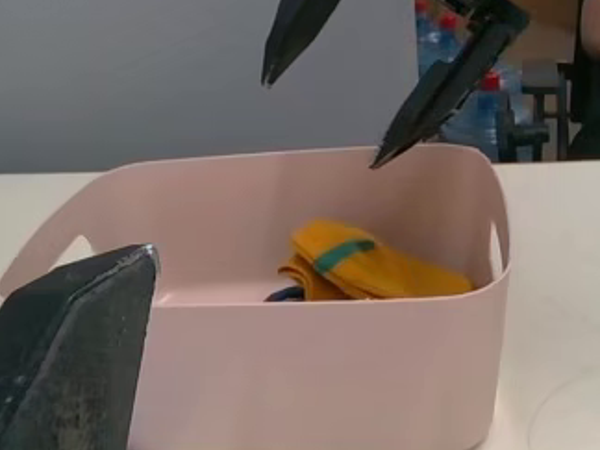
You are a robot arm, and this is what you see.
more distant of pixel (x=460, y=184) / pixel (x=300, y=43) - pixel (x=460, y=184)
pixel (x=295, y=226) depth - 465 mm
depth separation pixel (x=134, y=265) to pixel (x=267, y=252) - 383 mm
